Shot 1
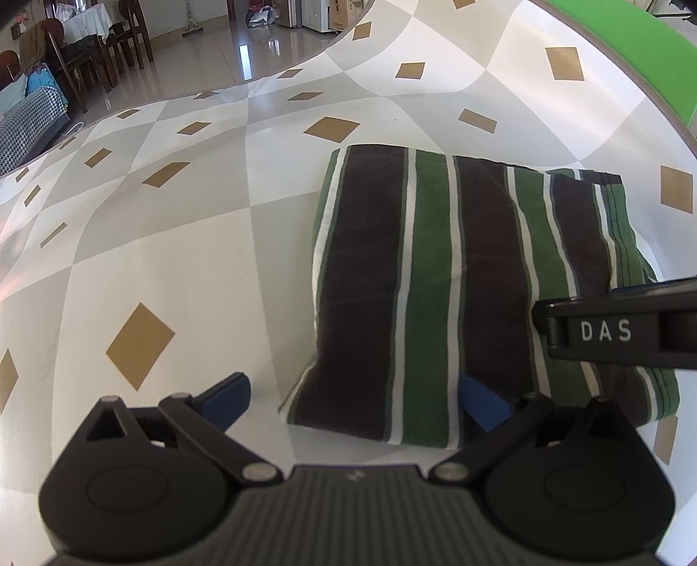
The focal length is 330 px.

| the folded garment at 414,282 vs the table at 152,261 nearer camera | folded garment |
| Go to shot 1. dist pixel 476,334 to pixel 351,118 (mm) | 263 |
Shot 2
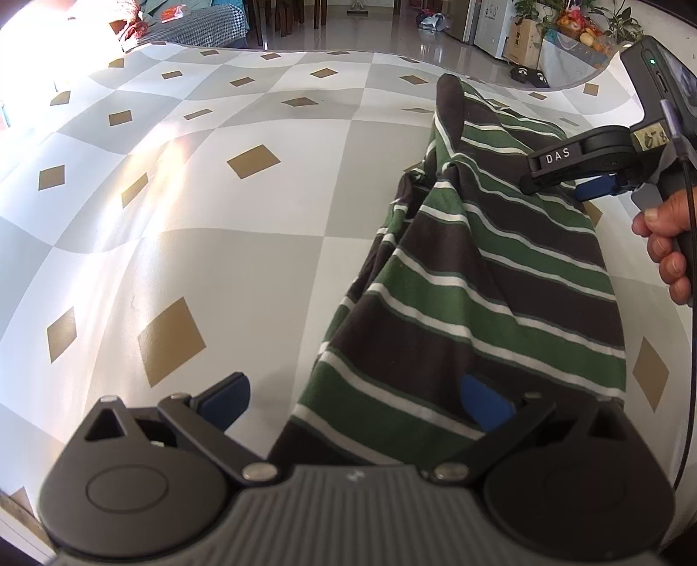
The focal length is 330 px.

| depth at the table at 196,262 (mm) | 210 |
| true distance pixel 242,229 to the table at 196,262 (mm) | 42 |
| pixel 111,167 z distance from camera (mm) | 338 |
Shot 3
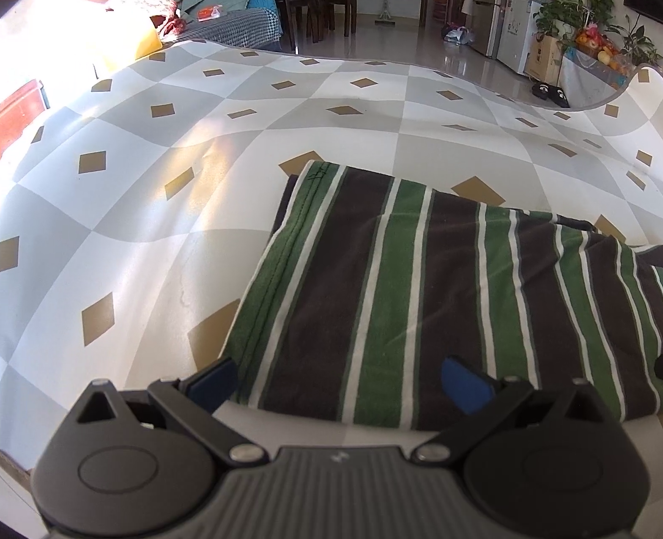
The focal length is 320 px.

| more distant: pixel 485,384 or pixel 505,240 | pixel 505,240 |
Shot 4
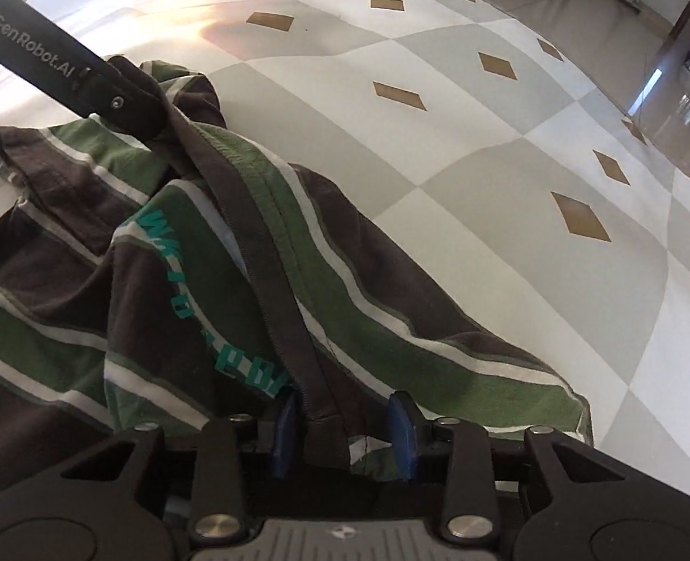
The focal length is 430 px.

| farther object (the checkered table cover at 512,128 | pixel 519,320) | checkered table cover at 512,128 |
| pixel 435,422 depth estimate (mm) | 100 |
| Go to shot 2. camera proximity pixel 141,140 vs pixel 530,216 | pixel 530,216 |
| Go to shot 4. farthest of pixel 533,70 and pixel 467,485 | pixel 533,70 |
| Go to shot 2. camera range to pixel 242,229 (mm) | 228 |
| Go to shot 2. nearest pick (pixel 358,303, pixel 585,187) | pixel 358,303 |
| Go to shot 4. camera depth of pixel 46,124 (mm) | 235 |
